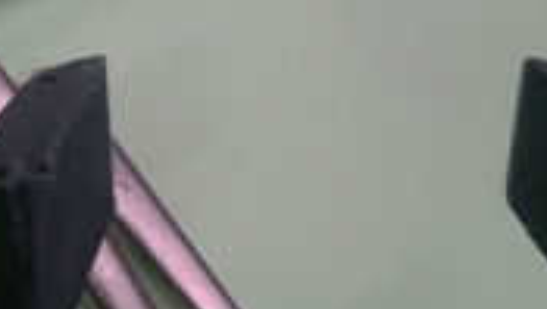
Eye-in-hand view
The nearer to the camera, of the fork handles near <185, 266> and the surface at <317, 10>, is the fork handles near <185, 266>.
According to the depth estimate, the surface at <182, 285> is fifteen centimetres from the camera.
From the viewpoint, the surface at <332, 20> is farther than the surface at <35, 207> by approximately fifteen centimetres.
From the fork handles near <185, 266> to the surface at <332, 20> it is eleven centimetres.
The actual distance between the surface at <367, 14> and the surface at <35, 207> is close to eighteen centimetres.
